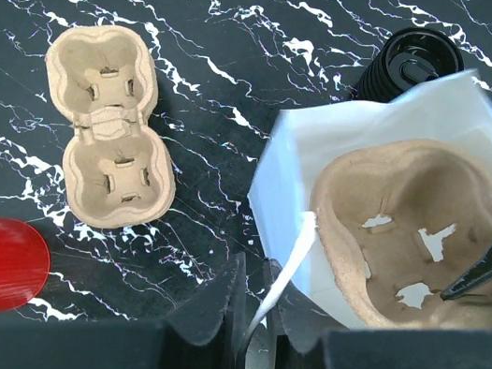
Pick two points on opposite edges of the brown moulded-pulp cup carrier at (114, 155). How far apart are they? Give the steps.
Actual span ≈ 21.5 cm
Edges: (94, 26), (126, 225)
Span in pixels = √((126 − 94)² + (225 − 26)²) = 202 px
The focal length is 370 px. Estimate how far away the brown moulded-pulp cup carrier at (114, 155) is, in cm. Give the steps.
Depth = focal length × actual span / span in pixels = 370 × 21.5 / 202 = 39.4 cm
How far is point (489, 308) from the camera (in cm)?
16.9
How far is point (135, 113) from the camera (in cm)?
38.8
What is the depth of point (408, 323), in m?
0.17
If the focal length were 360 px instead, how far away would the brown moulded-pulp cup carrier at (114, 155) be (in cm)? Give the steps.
Depth = focal length × actual span / span in pixels = 360 × 21.5 / 202 = 38.3 cm
